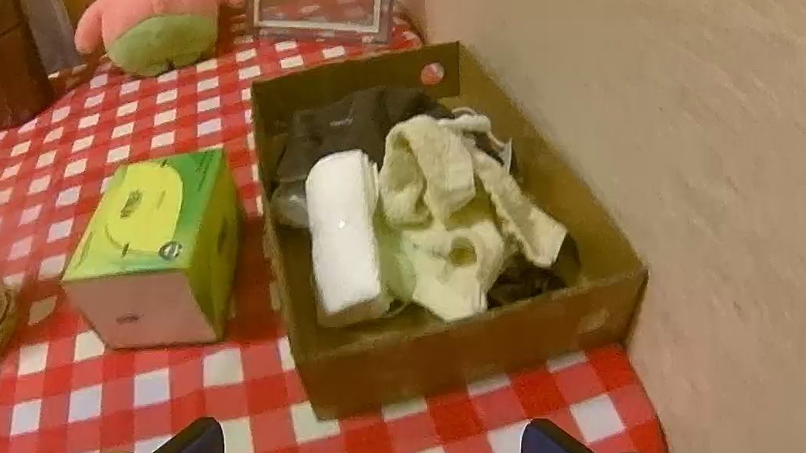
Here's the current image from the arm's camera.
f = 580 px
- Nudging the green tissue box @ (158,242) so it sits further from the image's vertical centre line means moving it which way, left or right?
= left
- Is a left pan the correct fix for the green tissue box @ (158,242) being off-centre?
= yes
